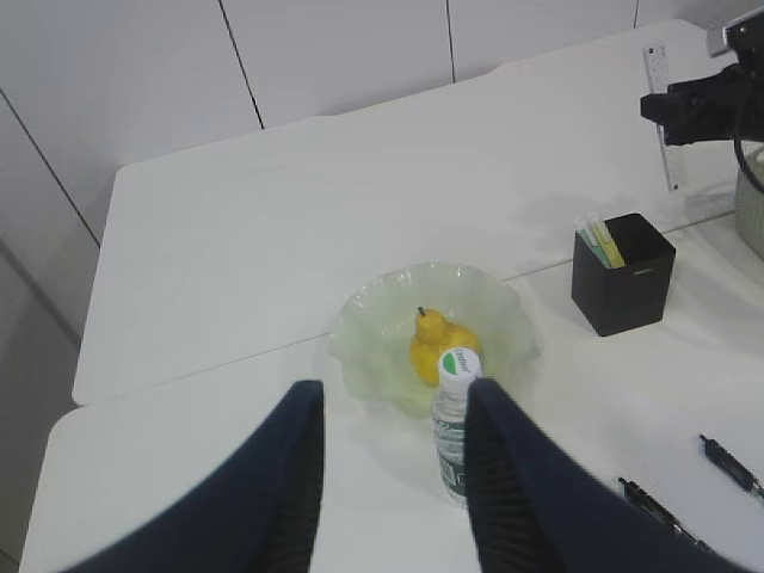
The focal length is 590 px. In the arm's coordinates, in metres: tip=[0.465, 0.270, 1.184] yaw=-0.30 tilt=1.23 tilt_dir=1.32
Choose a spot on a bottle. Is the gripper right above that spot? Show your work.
Bottle: at (450, 418)
Spot straight below the gripper: below the image
Gap right in the image ≈ 0.011 m
Gap up in the image ≈ 0.199 m
Image right, in the arm's axes = (cos(yaw), sin(yaw)) = (cos(-0.30), sin(-0.30)) = (0.955, -0.296)
Image up, in the arm's axes = (-sin(yaw), cos(yaw)) = (0.296, 0.955)
Move = gap right · image right + gap up · image up = 0.011 · (0.955, -0.296) + 0.199 · (0.296, 0.955) = (0.069, 0.187) m
New position = tip + move = (0.465, 0.270) + (0.069, 0.187) = (0.534, 0.457) m
Distance to move = √(0.069² + 0.187²) = 0.199 m
Lined up (within 0.02 m)? 0.199 ≥ 0.02, so no
